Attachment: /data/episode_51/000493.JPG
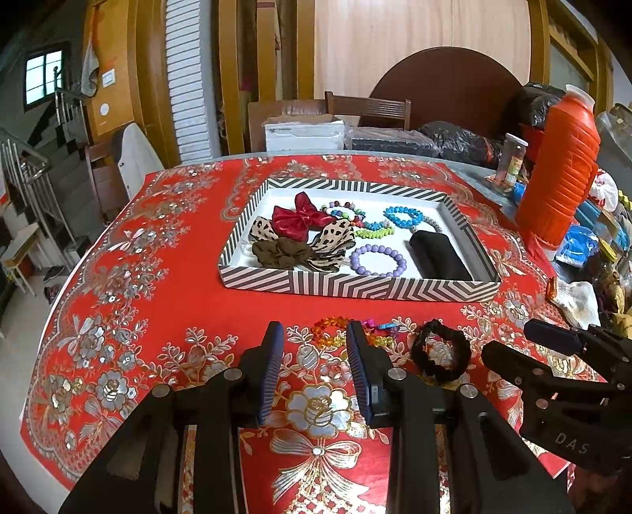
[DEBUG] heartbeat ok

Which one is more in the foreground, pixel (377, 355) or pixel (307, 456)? pixel (377, 355)
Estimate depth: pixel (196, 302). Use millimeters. Around 253 mm.
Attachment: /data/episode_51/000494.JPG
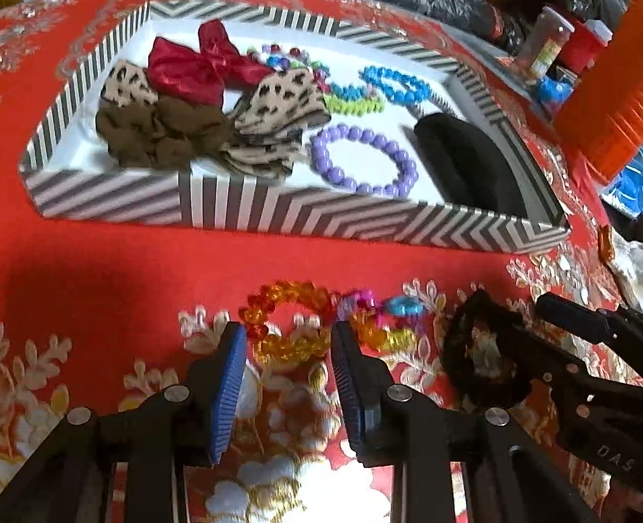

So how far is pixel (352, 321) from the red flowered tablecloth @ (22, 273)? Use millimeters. 157 mm
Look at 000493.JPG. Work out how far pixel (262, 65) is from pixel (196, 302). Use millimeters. Somewhere around 1080 mm.
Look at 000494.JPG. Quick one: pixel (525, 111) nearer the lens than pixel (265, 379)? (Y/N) N.
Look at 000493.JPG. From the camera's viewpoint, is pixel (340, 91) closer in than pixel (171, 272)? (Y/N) N.
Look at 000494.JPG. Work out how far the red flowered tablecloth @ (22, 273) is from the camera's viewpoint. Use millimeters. That's 106 mm.
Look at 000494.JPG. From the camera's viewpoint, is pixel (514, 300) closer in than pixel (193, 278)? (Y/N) N.
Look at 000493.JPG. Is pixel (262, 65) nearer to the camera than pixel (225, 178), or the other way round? Pixel (225, 178) sits closer.
